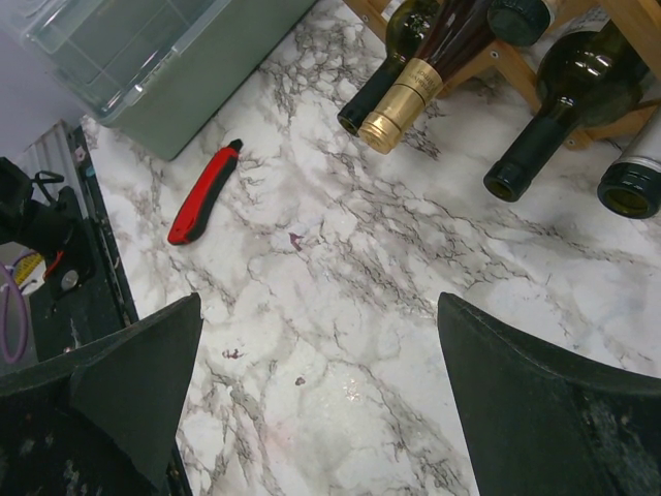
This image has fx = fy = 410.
**With y growing downward, would a filter keeping objects whose y is greater than the y of the red box cutter keep the wine bottle at pixel (593, 78)?**
no

**If you slide a sheet of paper up over the printed photo from its bottom edge, which of the red box cutter or the wine bottle at pixel (593, 78) gets hidden first?**
the red box cutter

**Which vertical line of a 3x3 composition grid lies closer to the red box cutter: right or left?**
left

**If you stuck a marker halfway between the wine bottle at pixel (593, 78) and the red box cutter, which side of the marker would the wine bottle at pixel (593, 78) be on, right or left?**
right

**Assuming the red box cutter and the wine bottle at pixel (593, 78) were identical in real size, which would cover fewer pixels, the red box cutter or the wine bottle at pixel (593, 78)?**
the red box cutter

**If the right half of the photo were blacked out, could you still see the part of the wine rack at pixel (636, 18)?**
no

